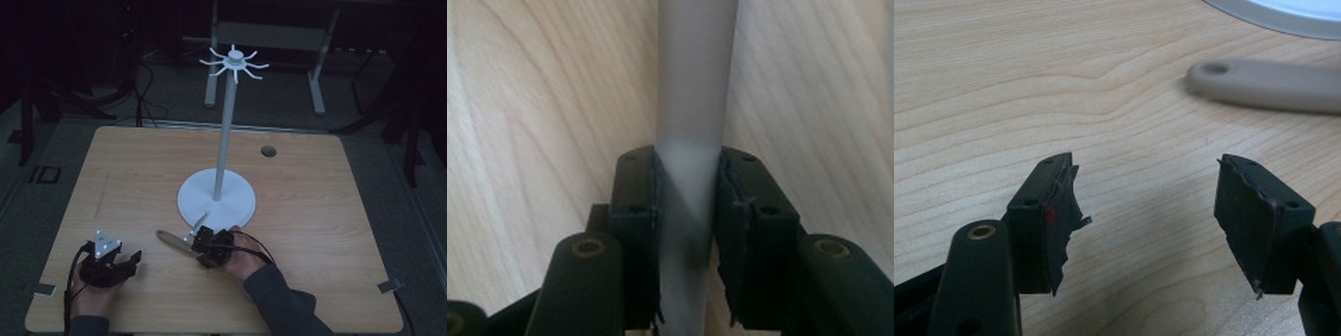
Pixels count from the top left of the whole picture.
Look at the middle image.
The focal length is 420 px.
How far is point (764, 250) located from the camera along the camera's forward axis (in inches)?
2.99

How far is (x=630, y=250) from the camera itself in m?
0.076

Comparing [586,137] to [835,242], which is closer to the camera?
[835,242]

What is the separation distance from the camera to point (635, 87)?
11.4 cm

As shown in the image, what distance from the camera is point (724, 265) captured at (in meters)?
0.087

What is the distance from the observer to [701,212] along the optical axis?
0.291 feet

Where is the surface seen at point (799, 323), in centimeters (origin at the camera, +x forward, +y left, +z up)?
(7.4, -2.2, -2.7)

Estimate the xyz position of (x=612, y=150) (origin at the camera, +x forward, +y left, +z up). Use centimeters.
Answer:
(11.2, 1.6, 0.5)

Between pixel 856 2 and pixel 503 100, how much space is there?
102 millimetres

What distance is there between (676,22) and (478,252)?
0.253ft

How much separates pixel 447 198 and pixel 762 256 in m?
0.082

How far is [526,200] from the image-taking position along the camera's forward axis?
4.29 inches

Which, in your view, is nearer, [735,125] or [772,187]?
[772,187]

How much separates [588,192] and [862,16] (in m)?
0.092

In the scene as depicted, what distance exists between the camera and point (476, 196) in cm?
10.8

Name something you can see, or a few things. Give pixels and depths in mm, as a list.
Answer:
- handle [697,79]: 82 mm

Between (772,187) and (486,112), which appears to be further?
(486,112)

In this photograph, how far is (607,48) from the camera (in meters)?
0.114
